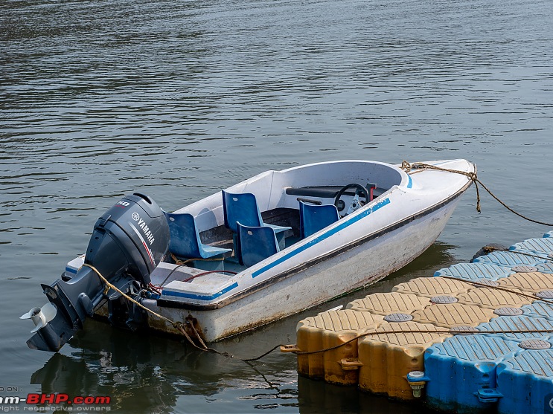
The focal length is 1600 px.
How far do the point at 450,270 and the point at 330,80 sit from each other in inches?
967

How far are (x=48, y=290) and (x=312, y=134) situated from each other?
18100 millimetres

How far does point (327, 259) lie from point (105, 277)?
124 inches

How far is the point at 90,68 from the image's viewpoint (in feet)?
148

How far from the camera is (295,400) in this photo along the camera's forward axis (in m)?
13.7

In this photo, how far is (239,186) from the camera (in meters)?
19.9

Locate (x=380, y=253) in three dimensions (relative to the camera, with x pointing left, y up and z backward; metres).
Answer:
(-1.21, -0.54, -18.51)

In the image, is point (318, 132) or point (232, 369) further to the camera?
point (318, 132)

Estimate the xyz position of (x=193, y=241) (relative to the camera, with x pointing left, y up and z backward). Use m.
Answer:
(0.91, -0.38, -17.58)

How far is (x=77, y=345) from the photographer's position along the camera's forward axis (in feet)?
52.0

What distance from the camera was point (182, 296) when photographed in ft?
49.5

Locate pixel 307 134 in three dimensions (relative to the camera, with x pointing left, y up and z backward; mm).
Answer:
(-617, 1426, -31583)

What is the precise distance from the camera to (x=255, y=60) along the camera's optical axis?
46.3 meters

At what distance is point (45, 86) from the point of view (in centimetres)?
4056

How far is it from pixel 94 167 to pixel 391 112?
8678 mm

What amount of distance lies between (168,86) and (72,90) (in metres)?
2.46

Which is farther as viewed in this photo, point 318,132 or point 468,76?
point 468,76

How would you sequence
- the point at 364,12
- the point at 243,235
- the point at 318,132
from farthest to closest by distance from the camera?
the point at 364,12 → the point at 318,132 → the point at 243,235

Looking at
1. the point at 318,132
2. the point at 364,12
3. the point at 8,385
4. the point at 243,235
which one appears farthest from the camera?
the point at 364,12

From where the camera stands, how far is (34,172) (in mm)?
27303

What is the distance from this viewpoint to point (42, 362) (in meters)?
15.1

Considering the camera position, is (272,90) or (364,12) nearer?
(272,90)

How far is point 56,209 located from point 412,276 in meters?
6.44
